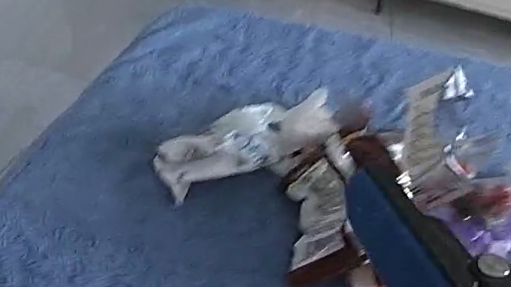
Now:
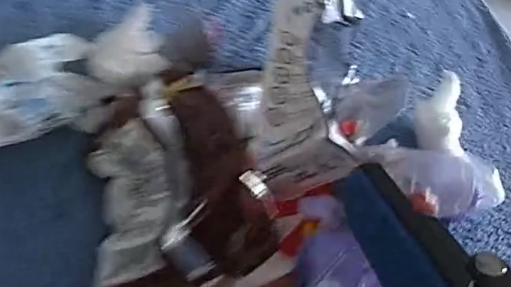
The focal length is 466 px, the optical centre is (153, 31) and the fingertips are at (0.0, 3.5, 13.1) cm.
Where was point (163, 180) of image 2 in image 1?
[340, 199]
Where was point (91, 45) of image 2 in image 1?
[287, 113]
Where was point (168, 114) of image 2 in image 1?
[346, 155]
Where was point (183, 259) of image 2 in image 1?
[355, 242]
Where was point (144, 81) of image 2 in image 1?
[326, 137]
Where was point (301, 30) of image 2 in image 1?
[429, 105]
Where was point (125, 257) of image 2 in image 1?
[315, 245]
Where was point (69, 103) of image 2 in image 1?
[274, 150]
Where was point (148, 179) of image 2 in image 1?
[329, 199]
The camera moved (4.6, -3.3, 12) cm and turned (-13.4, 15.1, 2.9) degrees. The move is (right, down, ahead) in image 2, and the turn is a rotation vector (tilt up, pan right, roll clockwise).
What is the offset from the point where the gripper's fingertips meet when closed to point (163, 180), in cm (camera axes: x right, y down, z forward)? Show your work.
Match in image 1: (340, 199)
Lens distortion: too large to triangulate
Depth by eye ≈ 21.0 cm
Right of the camera ≈ 0.5 cm
Down from the camera ≈ 7.0 cm
From the fingertips = (right, down, depth) - fingertips = (0.5, 7.0, 21.0) - (0.0, 3.5, 13.1) = (0.5, 3.5, 7.9) cm
Between the fingers? no
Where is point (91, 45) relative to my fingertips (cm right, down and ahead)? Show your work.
Match in image 1: (287, 113)
Lens distortion: too large to triangulate
Depth by eye ≈ 29.3 cm
Right of the camera = (x - centre x) · depth / focal length = (91 - 153) · 29.3 / 466 = -3.9 cm
Down from the camera = (y - centre y) · depth / focal length = (45 - 31) · 29.3 / 466 = 0.9 cm
From the fingertips = (right, down, depth) - fingertips = (-3.9, 0.9, 29.3) - (0.0, 3.5, 13.1) = (-3.9, -2.6, 16.2) cm
Between the fingers? no
